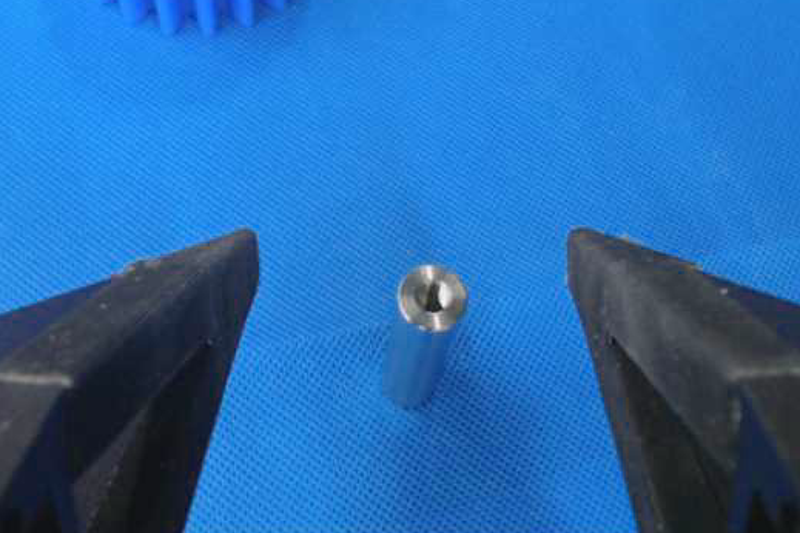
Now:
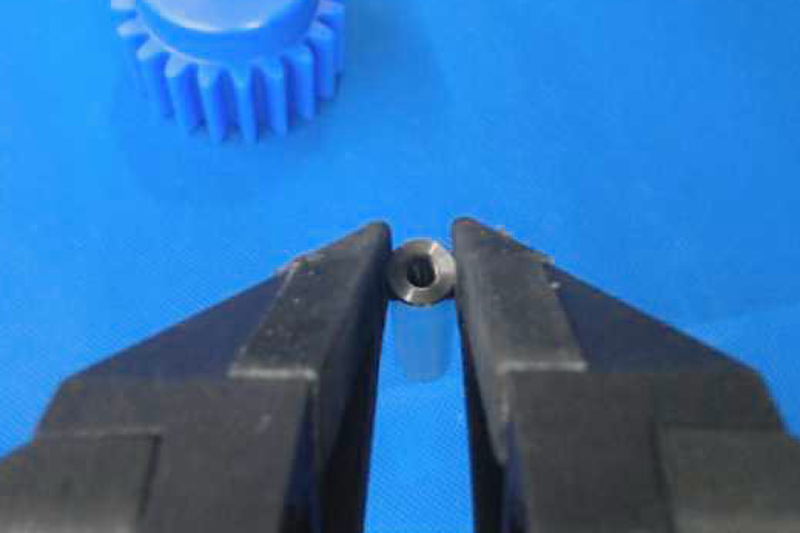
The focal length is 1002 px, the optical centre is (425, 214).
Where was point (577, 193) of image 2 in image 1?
[597, 98]
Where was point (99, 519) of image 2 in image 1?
out of view
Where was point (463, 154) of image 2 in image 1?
[462, 53]
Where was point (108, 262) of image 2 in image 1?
[33, 171]
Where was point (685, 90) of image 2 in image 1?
out of view
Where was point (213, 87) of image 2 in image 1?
out of view
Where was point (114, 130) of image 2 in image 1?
[45, 20]
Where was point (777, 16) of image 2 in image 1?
out of view
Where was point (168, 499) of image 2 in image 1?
on the gripper
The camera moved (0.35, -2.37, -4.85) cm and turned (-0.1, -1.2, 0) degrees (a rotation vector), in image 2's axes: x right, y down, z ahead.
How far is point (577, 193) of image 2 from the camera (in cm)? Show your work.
Match in image 1: (597, 98)
Lens distortion: small
Without the rotation = (597, 98) rotated by (0.1, 1.2, 0) degrees = (619, 96)
Parallax in y = 96 − 193 = -97 px
Pixels from centre = 96 − 214 = -118 px
Depth = (focal length × move down − pixels from centre × move ahead) / parallax = (1002 × (-2.37) − (-118) × (-4.85)) / (-97) = (-2374.74 − 572.3) / (-97) = -2947.04 / (-97) = 30.4 cm
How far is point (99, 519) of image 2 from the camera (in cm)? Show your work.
Match in image 1: out of view, so can't triangulate
Depth by eye ≈ 6.9 cm
